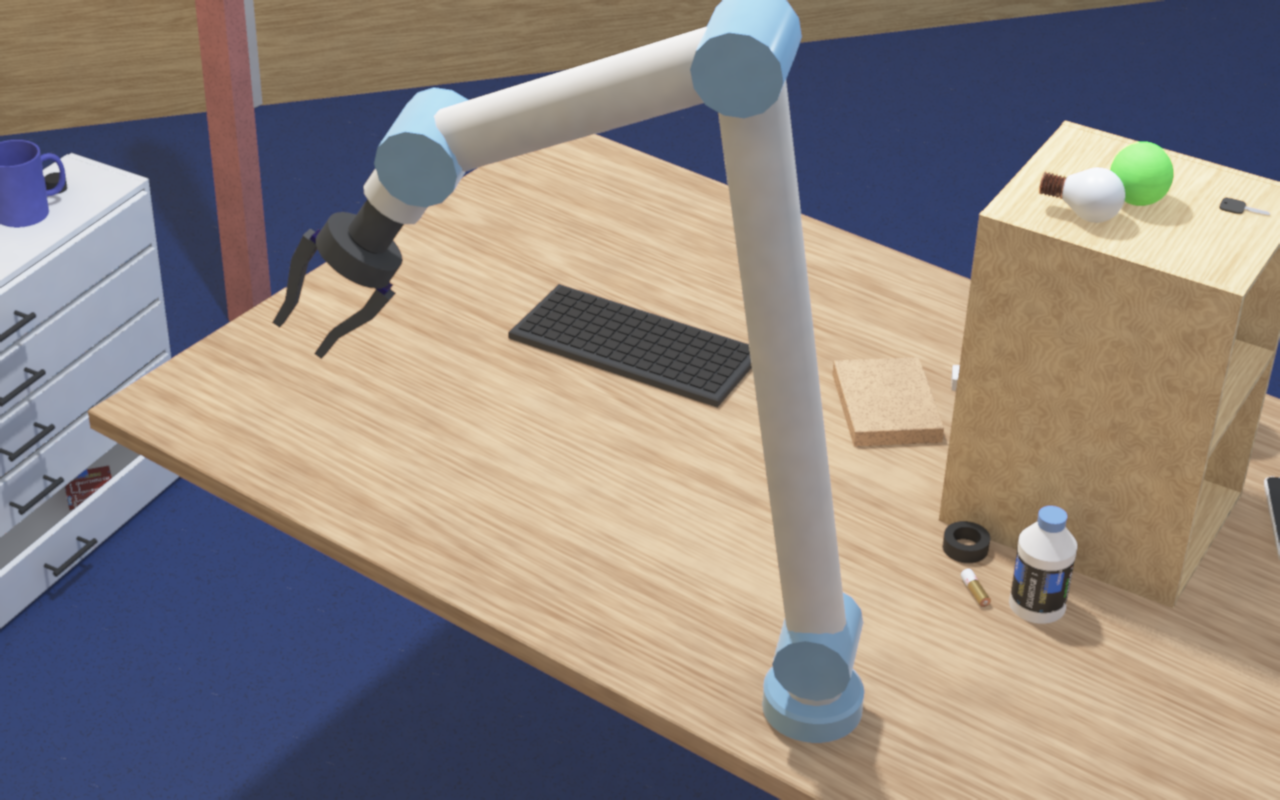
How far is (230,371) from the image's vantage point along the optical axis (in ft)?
9.02

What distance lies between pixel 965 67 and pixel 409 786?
2672 millimetres

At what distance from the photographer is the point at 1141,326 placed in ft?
7.43

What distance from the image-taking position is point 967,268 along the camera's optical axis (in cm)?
461.5

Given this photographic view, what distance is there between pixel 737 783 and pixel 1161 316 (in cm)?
140.0

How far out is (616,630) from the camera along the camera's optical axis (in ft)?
7.81

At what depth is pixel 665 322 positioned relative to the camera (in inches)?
111.42

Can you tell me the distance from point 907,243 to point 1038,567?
7.836ft

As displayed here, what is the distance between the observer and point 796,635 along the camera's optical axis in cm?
219.1

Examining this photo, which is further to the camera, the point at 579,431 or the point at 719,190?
the point at 719,190

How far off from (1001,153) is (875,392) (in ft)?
7.97

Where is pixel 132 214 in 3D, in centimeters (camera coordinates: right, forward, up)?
(-85.6, 370.0, 31.3)

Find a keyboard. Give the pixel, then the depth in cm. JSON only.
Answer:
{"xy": [635, 344], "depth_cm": 278.9}

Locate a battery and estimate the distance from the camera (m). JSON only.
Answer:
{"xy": [975, 588], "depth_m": 2.430}

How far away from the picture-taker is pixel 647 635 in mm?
2375

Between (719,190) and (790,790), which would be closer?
(790,790)

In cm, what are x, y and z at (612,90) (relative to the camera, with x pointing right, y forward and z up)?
(-2.4, 190.4, 26.9)

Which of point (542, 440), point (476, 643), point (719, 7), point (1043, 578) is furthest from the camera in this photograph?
point (476, 643)

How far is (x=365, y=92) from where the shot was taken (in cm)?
516.9
